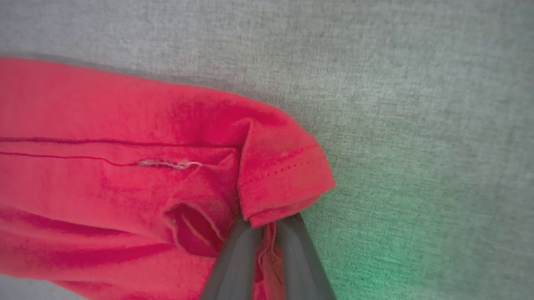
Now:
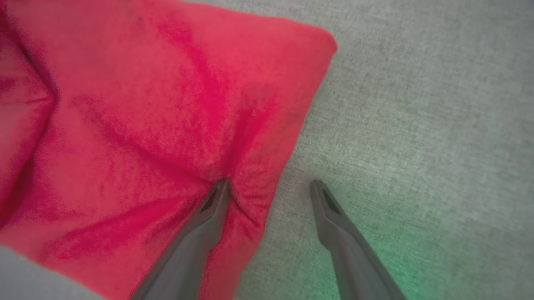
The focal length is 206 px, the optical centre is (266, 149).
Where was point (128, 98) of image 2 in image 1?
out of view
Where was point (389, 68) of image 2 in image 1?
[159, 35]
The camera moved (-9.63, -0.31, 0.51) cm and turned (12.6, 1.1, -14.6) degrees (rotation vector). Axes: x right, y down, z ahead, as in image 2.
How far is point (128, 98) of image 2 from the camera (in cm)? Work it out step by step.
Same point in image 1: out of view, so can't triangulate
Depth by eye ≈ 11.7 cm
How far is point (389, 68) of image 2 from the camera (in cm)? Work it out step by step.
Same point in image 1: (159, 35)
Lens distortion: small
With the camera's turn undone = (159, 35) rotated by (-12.6, -1.1, 14.6) degrees = (189, 67)
Shift in x = 189 − 389 = -200 px
Pixels from centre = 189 − 266 = -77 px
Depth = (focal length × move right − pixels from centre × move ahead) / shift = (206 × (-9.63) − (-77) × 0.51) / (-200) = (-1983.78 − (-39.27)) / (-200) = -1944.51 / (-200) = 9.7 cm
